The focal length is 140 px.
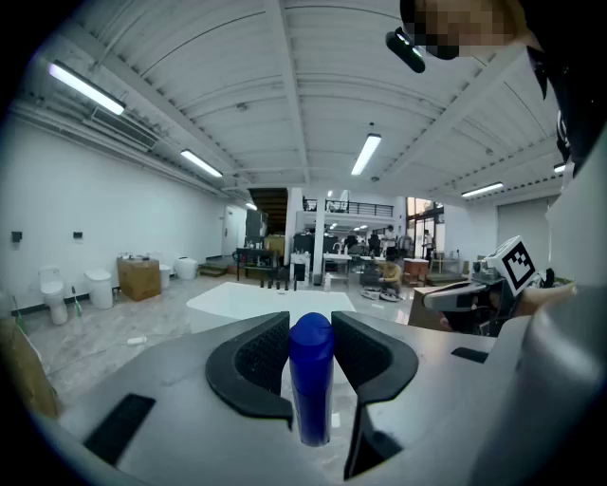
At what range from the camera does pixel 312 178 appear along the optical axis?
3836 mm

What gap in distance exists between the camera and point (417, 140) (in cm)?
168.8

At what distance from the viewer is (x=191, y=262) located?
3.03 metres

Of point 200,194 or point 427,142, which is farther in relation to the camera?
point 200,194

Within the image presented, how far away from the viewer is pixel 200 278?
3.16m

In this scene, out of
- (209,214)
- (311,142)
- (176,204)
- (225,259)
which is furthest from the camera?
(225,259)

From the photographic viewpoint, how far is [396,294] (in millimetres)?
2684

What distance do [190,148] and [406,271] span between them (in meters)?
6.07

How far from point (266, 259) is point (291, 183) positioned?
2.30 m

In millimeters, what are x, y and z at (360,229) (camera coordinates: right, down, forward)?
(2108, -563, 5582)

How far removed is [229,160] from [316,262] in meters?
3.21

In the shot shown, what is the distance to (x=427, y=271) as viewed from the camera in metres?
3.39

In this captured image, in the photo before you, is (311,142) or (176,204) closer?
(311,142)

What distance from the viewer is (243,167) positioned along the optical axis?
3202mm

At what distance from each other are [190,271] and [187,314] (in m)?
1.90

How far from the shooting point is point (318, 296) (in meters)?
1.52

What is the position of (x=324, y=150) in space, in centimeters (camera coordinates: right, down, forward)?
(31.6, -179.6, 249.1)
